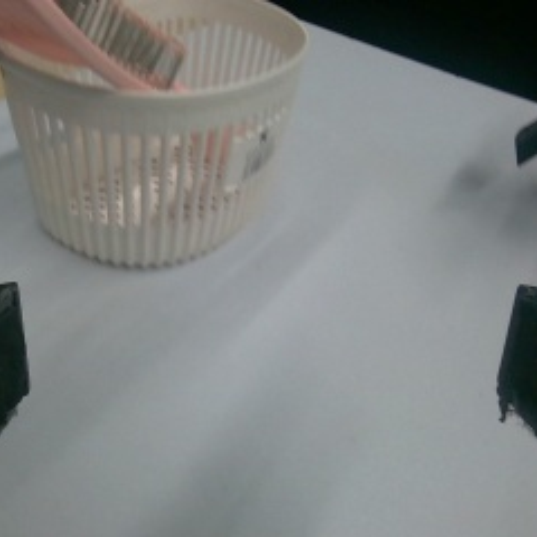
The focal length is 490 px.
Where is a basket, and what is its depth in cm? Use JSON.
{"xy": [148, 168], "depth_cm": 21.2}
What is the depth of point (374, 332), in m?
0.251
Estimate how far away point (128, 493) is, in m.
0.182
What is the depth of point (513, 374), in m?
0.084
